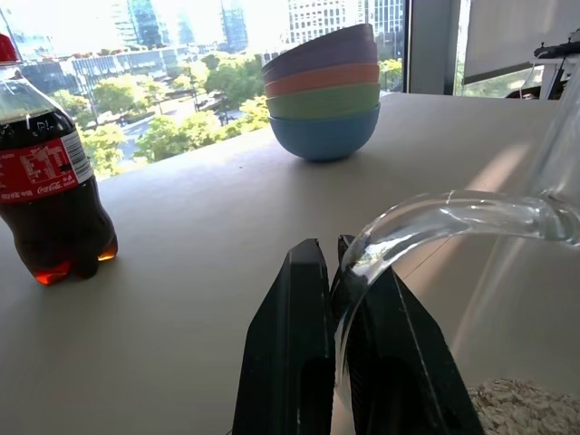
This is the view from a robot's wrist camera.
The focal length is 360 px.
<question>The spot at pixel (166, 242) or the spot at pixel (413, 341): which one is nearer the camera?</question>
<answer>spot at pixel (413, 341)</answer>
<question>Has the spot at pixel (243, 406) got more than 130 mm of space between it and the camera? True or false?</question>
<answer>False.</answer>
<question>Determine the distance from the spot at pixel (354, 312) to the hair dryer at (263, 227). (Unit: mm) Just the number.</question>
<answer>Not in this picture.</answer>
